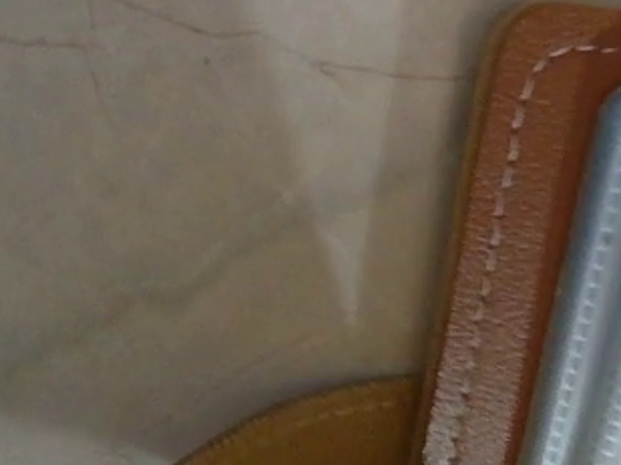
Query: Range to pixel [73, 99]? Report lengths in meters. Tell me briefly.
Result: Approximately 0.07 m.
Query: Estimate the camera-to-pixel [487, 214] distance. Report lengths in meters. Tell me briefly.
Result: The camera is 0.08 m from pixel [487, 214].
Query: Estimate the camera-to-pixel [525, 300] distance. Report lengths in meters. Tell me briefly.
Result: Roughly 0.08 m.
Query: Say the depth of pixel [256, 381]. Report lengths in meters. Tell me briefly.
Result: Approximately 0.08 m.
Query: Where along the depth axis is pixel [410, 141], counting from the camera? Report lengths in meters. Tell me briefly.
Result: 0.08 m or so.
